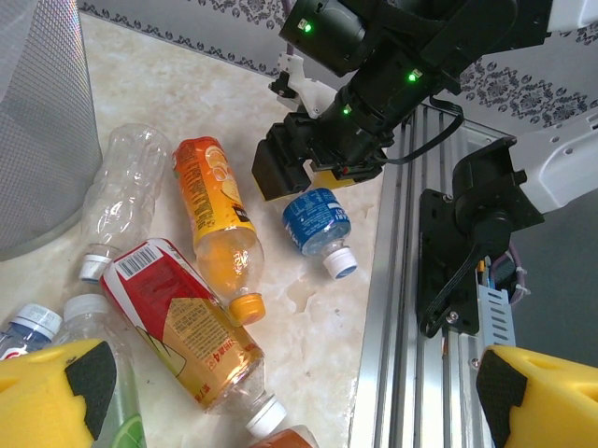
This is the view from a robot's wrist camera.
What's the as-the-crow-flies distance from the rail @ (392, 309) to the blue bottle @ (317, 223)?
133 mm
Estimate, in the real 3D scene, the distance from pixel (488, 338) to the orange bottle @ (210, 210).
331 mm
Note to self: check how much farther the rail @ (392, 309) is from the camera than the orange bottle @ (210, 210).
55 mm
Check whether the distance from the camera to the blue bottle @ (317, 223) is below 230 mm.
No
distance camera pixel (185, 299)
288 mm
At what distance from the camera does pixel (505, 29) appear?
223 mm
How far would I have to move to get from pixel (182, 109) to pixel (277, 310) in a straight line?
314 mm
